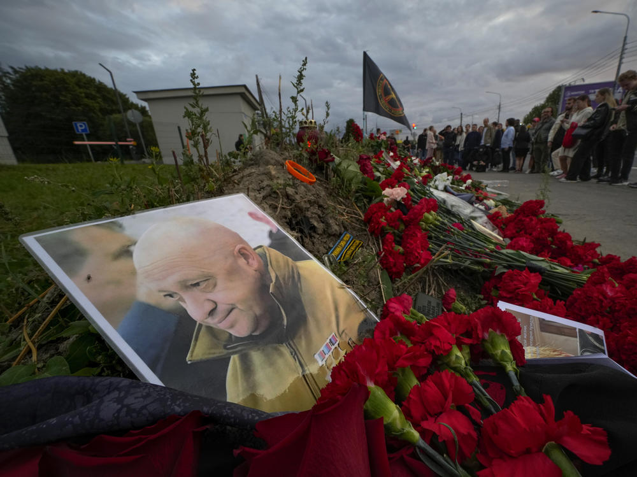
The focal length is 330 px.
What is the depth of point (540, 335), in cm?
35.2
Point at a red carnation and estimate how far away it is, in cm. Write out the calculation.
Location: (443, 412)
Opposite edges: (425, 380), (468, 456)
Apparent span = √((468 − 425)² + (456 − 380)²) = 87 px
Physical span ≈ 5.6 cm
Depth = focal length × physical span / apparent span = 330 × 5.6 / 87 = 21.2 cm
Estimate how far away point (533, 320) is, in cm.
36.5
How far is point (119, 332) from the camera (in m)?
0.246
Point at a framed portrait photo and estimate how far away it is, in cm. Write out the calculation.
Location: (208, 301)
Opposite edges: (20, 237), (351, 347)
Apparent span = √((351 − 20)² + (347 − 237)²) = 349 px
Physical span ≈ 31.1 cm
Depth = focal length × physical span / apparent span = 330 × 31.1 / 349 = 29.4 cm
